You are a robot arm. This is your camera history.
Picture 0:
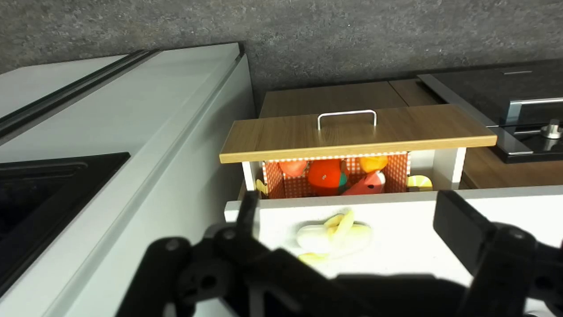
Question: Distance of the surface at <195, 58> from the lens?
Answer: About 1024 mm

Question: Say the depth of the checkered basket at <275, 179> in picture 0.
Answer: About 656 mm

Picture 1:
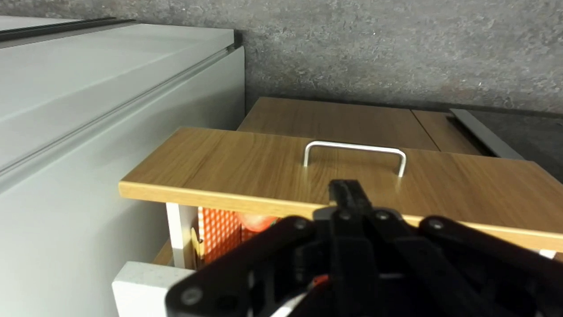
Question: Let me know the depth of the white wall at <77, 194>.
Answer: About 378 mm

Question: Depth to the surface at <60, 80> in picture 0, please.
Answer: About 932 mm

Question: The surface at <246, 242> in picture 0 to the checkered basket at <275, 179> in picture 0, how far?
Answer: About 546 mm

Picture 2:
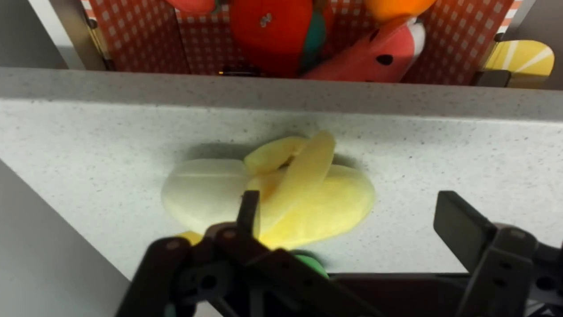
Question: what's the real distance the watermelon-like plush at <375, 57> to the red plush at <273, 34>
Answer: About 76 mm

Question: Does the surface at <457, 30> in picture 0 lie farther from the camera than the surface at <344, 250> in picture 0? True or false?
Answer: True

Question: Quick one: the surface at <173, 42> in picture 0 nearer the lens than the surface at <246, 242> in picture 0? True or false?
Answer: False

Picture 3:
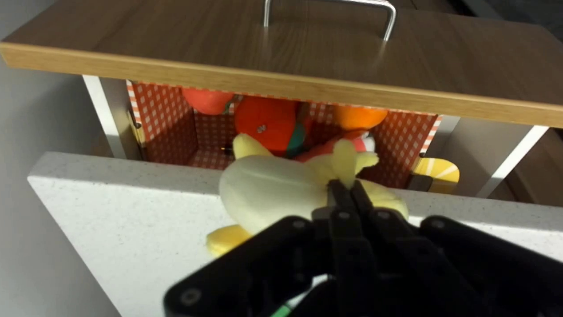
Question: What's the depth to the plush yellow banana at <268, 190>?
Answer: About 179 mm

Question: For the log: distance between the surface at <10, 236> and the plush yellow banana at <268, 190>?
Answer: About 340 mm

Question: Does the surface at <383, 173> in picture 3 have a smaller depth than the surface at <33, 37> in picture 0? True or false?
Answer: True

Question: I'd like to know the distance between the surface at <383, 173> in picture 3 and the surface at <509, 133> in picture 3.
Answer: About 118 mm

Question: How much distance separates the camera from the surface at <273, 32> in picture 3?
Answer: About 264 mm

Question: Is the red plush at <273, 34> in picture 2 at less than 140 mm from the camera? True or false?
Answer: False

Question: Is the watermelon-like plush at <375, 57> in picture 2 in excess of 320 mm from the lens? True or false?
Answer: False

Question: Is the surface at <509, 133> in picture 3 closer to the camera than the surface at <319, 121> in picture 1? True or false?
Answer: True

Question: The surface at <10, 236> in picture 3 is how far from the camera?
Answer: About 353 mm

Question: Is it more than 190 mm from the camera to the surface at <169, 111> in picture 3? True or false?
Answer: True

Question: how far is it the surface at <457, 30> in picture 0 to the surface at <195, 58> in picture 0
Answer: About 925 mm

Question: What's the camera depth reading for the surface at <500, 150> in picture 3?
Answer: About 295 mm

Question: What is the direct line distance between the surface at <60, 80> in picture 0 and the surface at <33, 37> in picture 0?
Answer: About 630 mm

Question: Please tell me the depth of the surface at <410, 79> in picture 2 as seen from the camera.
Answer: About 292 mm

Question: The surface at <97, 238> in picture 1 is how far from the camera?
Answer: About 416 mm

